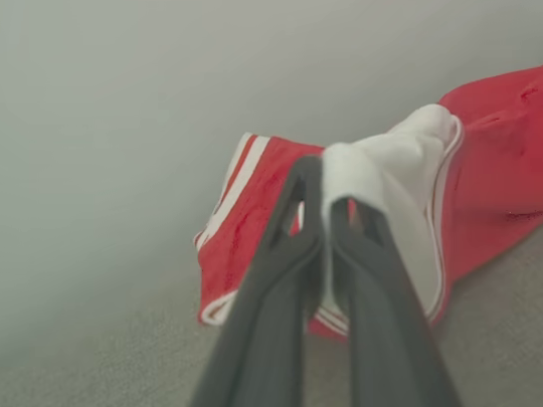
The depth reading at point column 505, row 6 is 43.4 centimeters.
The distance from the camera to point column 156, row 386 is 26.5 centimeters.
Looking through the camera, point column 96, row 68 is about 40.1 centimeters away.
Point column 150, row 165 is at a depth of 46.4 centimeters.
